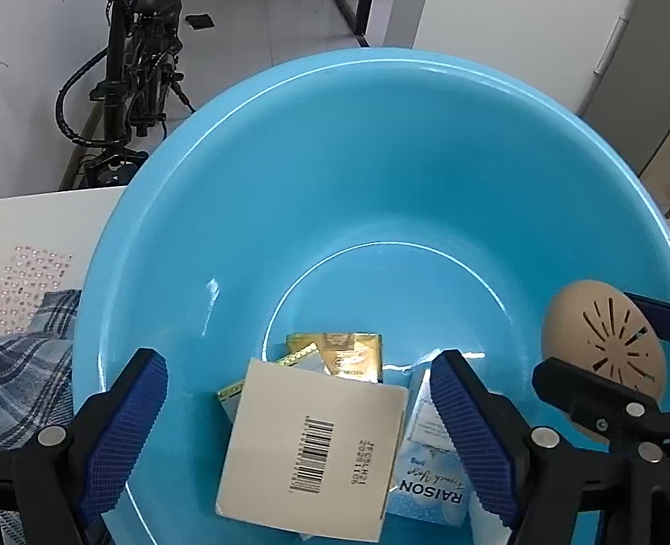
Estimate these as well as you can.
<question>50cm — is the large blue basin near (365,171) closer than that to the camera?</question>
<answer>Yes.</answer>
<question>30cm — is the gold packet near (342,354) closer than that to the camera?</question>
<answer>Yes.</answer>
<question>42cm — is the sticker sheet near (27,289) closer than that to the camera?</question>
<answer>Yes.</answer>
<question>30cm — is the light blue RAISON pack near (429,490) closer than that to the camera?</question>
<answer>Yes.</answer>
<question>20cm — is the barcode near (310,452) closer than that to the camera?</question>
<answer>Yes.</answer>
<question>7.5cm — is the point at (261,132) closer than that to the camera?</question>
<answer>No.</answer>
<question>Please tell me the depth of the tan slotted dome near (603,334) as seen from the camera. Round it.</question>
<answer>The camera is 15cm from the tan slotted dome near (603,334).</answer>
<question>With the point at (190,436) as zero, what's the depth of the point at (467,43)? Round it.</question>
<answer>The gap is 115cm.</answer>
